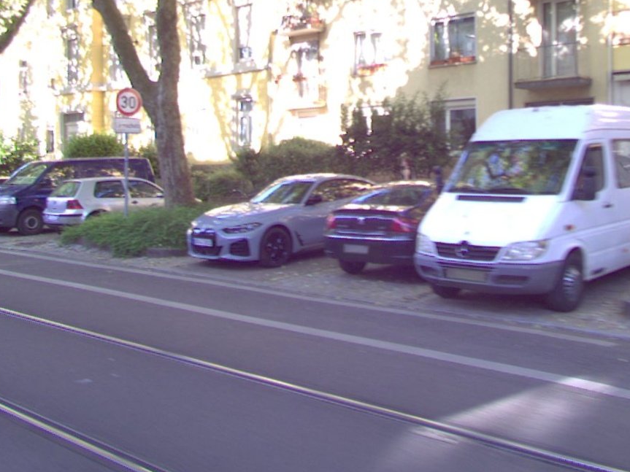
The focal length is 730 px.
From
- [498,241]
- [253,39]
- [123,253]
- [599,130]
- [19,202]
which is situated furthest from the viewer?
[253,39]

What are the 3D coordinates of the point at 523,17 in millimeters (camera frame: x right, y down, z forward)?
(6409, -6516, 21583)

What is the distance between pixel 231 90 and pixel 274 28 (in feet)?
11.4

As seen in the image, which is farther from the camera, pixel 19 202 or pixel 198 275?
pixel 19 202

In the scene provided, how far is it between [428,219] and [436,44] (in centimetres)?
1658

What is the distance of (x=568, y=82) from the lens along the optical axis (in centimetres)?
1992

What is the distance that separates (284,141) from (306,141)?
81 cm

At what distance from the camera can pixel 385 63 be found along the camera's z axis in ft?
84.6

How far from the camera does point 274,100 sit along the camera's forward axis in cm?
2931

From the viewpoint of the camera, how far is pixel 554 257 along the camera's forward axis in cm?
802

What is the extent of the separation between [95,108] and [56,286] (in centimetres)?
2906

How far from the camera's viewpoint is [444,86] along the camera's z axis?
2374 cm

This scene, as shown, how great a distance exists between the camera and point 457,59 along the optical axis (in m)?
23.3

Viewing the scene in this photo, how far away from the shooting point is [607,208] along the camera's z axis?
885cm

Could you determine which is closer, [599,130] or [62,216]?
[599,130]

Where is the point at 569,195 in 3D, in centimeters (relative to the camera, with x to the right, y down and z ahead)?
(295, -45, 828)

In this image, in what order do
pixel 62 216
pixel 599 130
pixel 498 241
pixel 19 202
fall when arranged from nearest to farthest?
pixel 498 241 < pixel 599 130 < pixel 62 216 < pixel 19 202

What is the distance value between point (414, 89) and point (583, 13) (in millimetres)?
6264

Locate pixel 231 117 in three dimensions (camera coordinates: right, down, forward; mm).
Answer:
(-3546, -4919, 31087)

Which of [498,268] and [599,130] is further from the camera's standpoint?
[599,130]

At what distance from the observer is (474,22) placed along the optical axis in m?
22.7

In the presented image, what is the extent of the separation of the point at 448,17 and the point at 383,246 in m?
15.4

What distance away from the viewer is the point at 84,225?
1534cm
